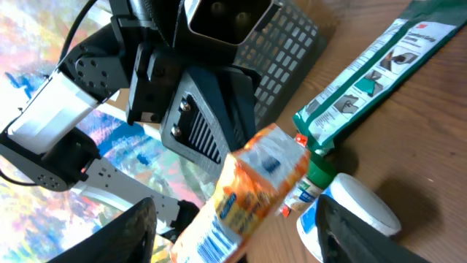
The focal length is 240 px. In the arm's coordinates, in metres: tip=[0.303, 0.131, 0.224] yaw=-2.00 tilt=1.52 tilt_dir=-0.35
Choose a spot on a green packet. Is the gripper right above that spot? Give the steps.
Green packet: pixel (432, 19)
Spot straight below the gripper: (230, 217)
Error right in the image ≈ 0.196 m
Error up in the image ≈ 0.322 m
Image right, in the arm's axes = (cos(yaw), sin(yaw)) = (cos(-2.00), sin(-2.00)) = (-0.416, -0.909)
Image up, in the arm's axes = (-sin(yaw), cos(yaw)) = (0.909, -0.416)
Move = error right × image right + error up × image up = 0.196 × (-0.416, -0.909) + 0.322 × (0.909, -0.416) = (0.211, -0.312) m
New position = tip + move = (0.303, 0.131) + (0.211, -0.312) = (0.514, -0.181) m
Length of the move = √(0.211² + (-0.312)²) = 0.377 m
Lined up (within 0.02 m)? 0.377 ≥ 0.02, so no
